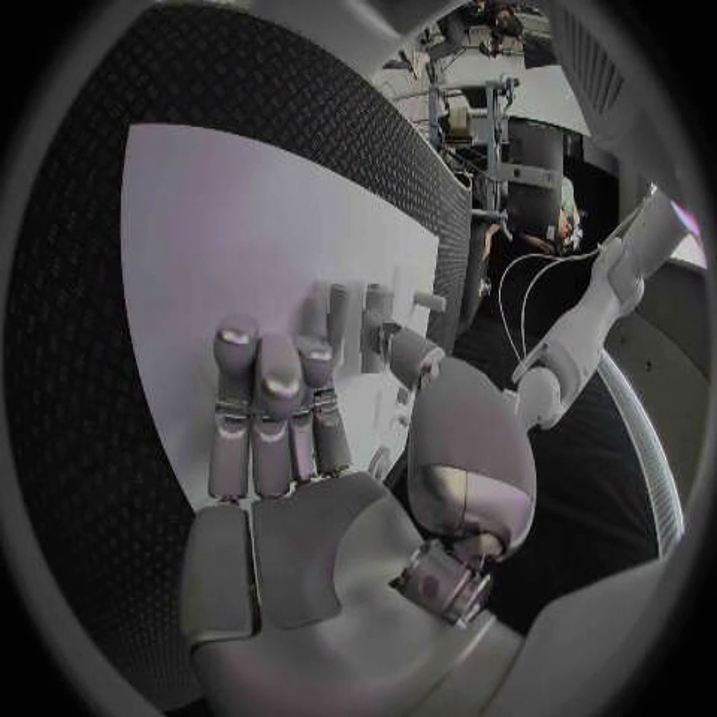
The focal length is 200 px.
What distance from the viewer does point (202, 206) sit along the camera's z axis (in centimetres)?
7.1

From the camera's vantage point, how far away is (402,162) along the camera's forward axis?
0.19 metres

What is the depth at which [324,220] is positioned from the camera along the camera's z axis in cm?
13.0

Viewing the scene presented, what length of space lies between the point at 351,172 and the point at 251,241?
0.323 ft

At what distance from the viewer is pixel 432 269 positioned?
32.1cm

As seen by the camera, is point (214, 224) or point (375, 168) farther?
point (375, 168)

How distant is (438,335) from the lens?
1.485 feet

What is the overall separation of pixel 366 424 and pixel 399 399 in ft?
0.21

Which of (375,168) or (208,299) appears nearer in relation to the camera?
(208,299)

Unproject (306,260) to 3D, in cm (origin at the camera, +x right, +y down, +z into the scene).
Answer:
(-3.1, -5.3, 12.8)

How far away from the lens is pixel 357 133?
131 millimetres

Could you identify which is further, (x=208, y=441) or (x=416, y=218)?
(x=416, y=218)

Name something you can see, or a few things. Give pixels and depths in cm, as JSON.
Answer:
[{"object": "board", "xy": [226, 224], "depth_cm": 8.2}]

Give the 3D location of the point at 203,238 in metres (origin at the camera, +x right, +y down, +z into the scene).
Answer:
(-0.073, -0.047, 0.076)

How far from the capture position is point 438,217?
307 mm

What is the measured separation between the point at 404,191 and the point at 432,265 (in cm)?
14.0

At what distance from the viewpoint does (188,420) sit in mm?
88
